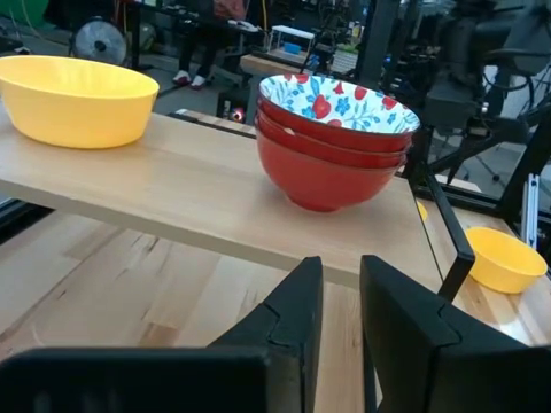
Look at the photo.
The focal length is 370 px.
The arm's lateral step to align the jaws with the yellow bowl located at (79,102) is 0.175m left.
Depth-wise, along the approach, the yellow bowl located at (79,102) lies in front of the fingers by 0.175m.
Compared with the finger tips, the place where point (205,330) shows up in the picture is lower.
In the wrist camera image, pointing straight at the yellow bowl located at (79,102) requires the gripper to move up.
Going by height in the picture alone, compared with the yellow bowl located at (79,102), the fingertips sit lower.
